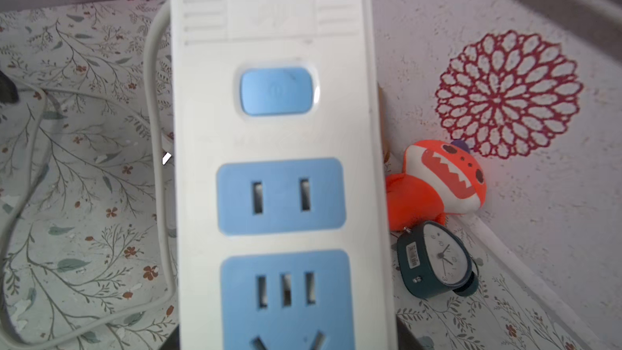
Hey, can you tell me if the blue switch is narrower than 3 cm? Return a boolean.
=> true
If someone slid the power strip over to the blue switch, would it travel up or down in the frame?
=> up
